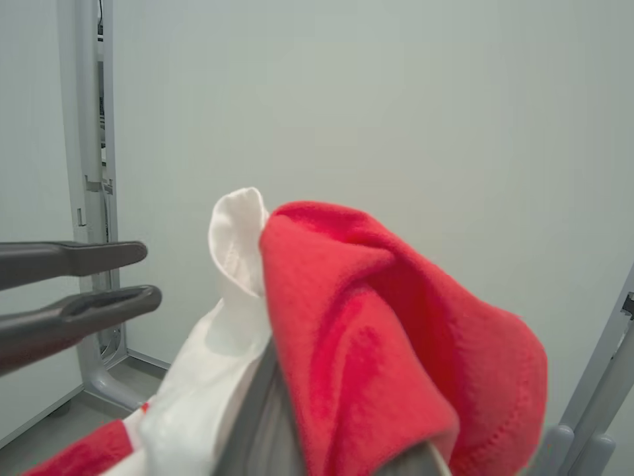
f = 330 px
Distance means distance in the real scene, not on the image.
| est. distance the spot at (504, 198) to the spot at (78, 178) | 74.2 cm |
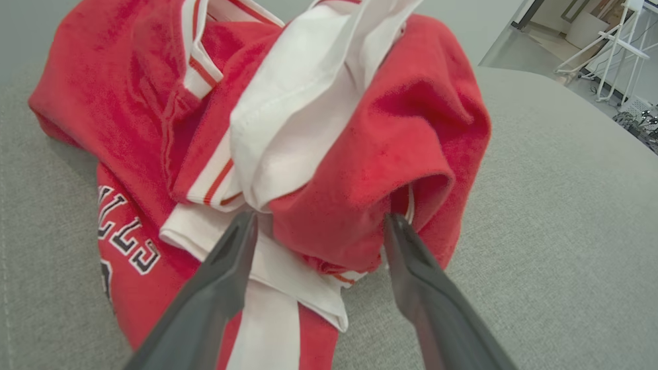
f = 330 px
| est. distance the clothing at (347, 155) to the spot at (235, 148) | 4.5 cm |
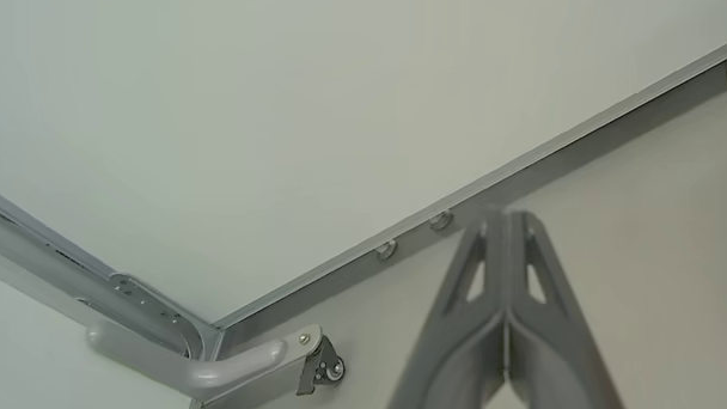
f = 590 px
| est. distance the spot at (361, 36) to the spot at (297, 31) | 7.0 cm |
